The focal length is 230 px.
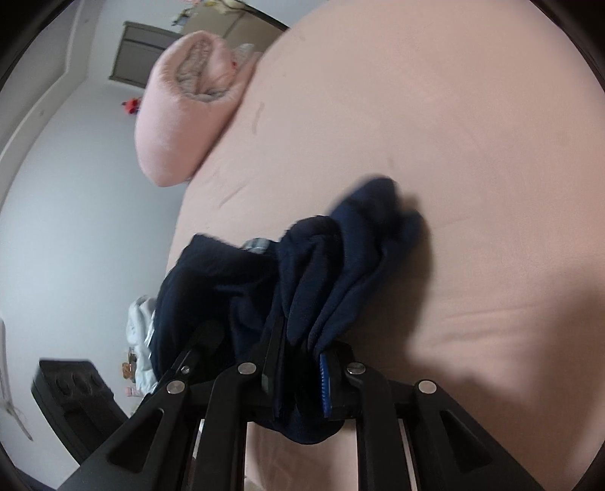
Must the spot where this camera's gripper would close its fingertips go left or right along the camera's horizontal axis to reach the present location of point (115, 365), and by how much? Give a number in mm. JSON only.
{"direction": "left", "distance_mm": 1712}

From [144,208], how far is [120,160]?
0.634m

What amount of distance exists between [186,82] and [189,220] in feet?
1.751

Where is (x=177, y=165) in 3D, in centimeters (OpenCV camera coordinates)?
(-50.9, -39.8, 80.1)

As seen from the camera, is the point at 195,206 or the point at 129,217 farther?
the point at 129,217

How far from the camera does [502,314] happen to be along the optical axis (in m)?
0.098

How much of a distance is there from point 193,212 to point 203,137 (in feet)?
0.907

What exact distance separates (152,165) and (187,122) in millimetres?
330

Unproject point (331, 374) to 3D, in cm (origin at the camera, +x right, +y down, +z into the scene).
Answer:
(1.0, 4.2, 8.2)

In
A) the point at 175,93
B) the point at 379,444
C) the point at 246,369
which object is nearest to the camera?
the point at 379,444

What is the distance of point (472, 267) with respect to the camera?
0.121m

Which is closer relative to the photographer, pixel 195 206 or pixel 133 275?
pixel 195 206

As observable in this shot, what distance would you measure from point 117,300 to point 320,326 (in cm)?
229.9

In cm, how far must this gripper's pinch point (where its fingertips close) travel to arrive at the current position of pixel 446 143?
18.3

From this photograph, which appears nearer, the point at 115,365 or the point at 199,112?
the point at 199,112

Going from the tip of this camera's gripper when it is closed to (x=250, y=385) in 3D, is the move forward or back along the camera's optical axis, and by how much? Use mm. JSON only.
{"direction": "back", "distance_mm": 54}

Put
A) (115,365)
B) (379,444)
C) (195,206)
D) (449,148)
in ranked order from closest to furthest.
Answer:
1. (379,444)
2. (449,148)
3. (195,206)
4. (115,365)

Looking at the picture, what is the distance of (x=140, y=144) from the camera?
73.3 cm

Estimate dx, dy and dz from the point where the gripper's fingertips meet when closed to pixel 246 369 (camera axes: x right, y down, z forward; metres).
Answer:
(-0.022, 0.003, -0.049)

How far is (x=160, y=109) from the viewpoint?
1.823ft

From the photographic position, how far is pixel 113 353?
1495 millimetres

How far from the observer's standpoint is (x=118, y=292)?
5.403ft

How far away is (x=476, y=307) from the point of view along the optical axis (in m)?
0.112

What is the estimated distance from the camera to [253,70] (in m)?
0.790

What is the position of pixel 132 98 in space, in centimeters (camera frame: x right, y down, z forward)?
(-192.9, -187.3, 162.0)

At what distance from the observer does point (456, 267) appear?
0.129 meters

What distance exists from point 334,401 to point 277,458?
0.176 m
